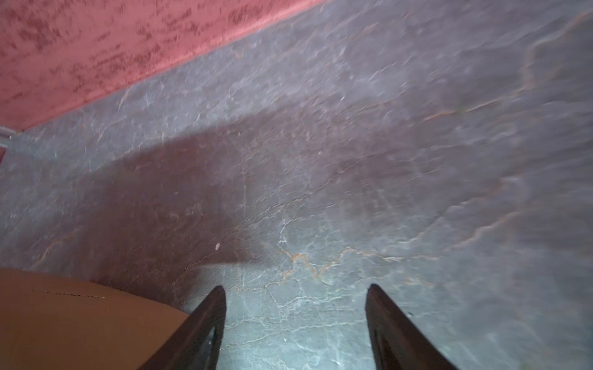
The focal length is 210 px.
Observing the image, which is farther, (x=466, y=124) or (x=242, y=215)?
(x=242, y=215)

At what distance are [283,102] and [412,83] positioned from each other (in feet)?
0.455

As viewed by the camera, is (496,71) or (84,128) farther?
(84,128)

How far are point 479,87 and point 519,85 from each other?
0.026 meters

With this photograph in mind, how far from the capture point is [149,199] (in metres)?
0.293

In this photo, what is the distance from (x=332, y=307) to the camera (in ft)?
0.589

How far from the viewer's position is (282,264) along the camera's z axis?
20.4 centimetres

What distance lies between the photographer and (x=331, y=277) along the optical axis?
18.6cm

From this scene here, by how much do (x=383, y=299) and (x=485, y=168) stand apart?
0.156 metres

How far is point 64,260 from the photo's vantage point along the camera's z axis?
0.324 metres

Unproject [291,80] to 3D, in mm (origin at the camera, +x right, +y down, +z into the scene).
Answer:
(-2, -116, 259)

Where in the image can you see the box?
(64, 320)

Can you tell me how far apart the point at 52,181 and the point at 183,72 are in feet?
1.088

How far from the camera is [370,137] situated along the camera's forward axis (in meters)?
0.207

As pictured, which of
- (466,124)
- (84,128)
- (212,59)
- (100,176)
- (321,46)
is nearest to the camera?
(466,124)

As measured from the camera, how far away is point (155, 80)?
364 mm

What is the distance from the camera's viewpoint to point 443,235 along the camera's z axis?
16.6 centimetres

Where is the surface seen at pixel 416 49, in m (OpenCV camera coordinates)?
(0.126, -0.125, 0.213)
